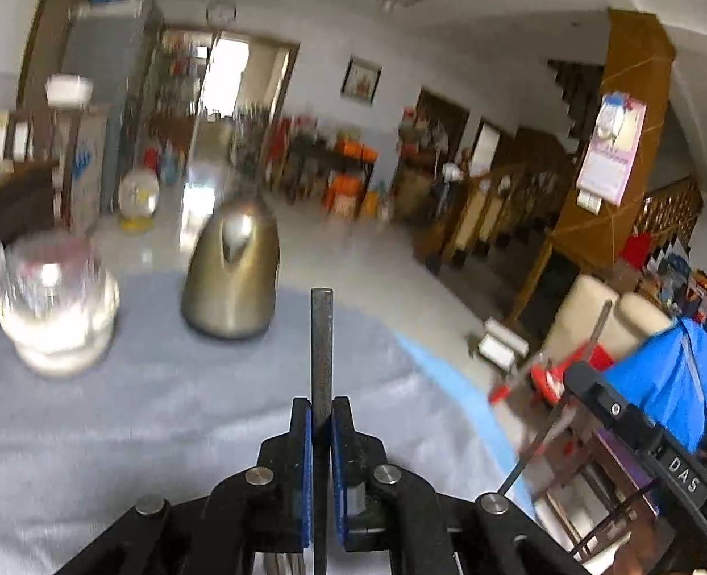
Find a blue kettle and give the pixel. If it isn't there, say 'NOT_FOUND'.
NOT_FOUND

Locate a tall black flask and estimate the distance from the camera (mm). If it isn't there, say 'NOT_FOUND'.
NOT_FOUND

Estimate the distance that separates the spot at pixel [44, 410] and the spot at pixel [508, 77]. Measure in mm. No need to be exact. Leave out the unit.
6135

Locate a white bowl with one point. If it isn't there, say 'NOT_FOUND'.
[57, 320]

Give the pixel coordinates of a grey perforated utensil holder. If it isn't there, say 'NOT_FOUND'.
NOT_FOUND

